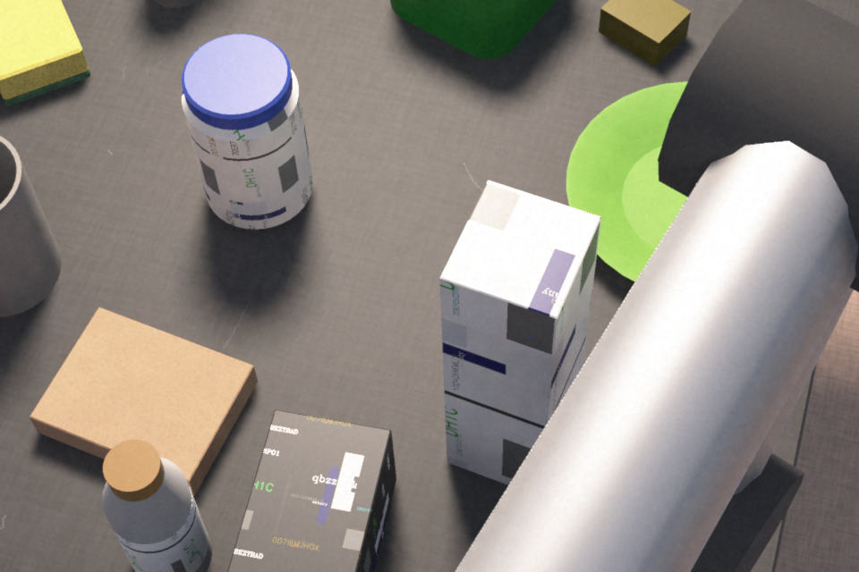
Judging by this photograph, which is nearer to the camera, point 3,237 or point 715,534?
point 715,534

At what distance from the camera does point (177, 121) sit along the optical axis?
3.509 feet

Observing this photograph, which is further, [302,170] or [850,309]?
[850,309]

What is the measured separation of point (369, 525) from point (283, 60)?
29.5cm

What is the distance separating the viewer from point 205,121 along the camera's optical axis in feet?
3.04

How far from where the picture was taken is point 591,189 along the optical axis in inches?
39.85

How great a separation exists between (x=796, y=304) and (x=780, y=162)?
0.06 m

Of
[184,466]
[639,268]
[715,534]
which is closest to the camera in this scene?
[715,534]

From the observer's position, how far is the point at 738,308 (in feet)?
1.75

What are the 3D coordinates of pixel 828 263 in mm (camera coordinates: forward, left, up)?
(553, -146, 8)

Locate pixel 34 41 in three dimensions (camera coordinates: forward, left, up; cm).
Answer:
(107.1, 27.9, 17.3)

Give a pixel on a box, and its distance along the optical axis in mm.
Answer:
(145, 394), 930 mm

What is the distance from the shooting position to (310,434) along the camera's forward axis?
86.1cm

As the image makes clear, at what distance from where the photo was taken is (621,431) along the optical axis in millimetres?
518

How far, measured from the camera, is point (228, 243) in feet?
3.33

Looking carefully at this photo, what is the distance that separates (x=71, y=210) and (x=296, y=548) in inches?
13.05

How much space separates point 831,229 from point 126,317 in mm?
531

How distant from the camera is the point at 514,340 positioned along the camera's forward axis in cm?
76.4
